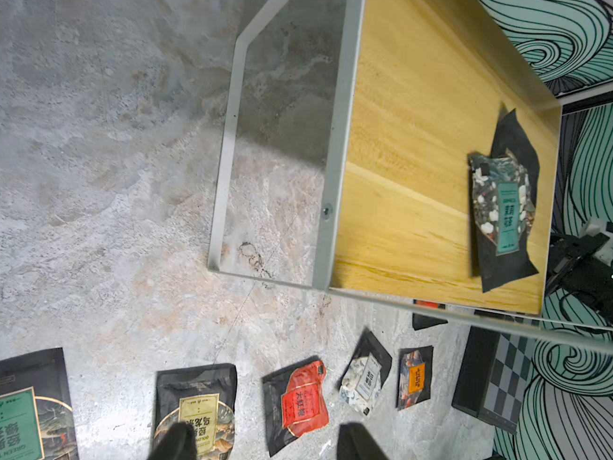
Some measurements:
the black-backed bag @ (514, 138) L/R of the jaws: Right
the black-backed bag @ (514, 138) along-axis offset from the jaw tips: 7.9 in
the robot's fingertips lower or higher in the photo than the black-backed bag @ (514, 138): Lower
